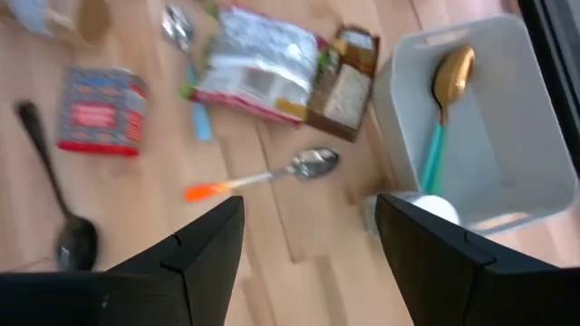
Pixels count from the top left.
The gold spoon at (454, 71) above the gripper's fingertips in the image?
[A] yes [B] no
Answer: A
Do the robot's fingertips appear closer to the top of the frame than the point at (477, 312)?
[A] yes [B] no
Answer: A
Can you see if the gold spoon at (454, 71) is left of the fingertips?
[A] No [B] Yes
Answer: A
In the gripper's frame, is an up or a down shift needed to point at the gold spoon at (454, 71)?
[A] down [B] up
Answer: B
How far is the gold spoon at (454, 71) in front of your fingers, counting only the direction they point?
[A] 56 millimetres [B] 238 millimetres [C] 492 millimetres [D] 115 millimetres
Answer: B
